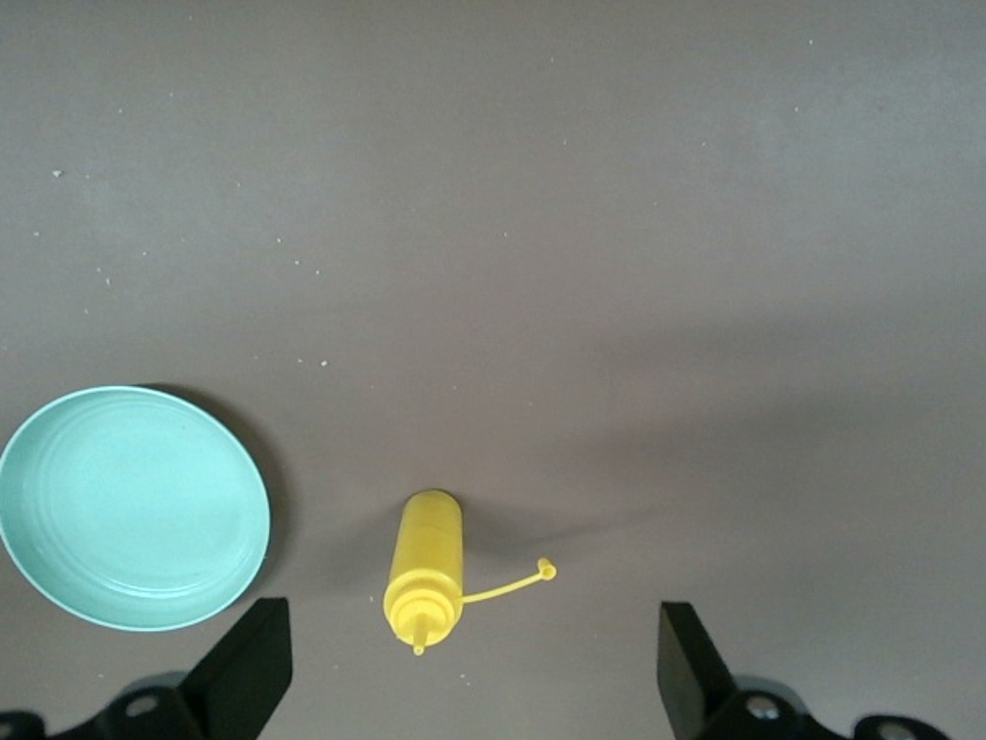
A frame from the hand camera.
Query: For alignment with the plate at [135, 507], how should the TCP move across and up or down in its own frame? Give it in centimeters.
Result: left 29.2 cm and down 7.3 cm
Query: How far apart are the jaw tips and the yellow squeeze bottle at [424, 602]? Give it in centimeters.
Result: roughly 21.7 cm
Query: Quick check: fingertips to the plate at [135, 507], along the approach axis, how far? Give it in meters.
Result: roughly 0.324 m
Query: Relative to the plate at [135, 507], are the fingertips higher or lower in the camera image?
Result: lower
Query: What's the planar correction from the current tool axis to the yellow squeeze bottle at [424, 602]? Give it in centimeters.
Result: left 4.5 cm and down 8.9 cm
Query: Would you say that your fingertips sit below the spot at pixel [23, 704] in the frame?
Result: no
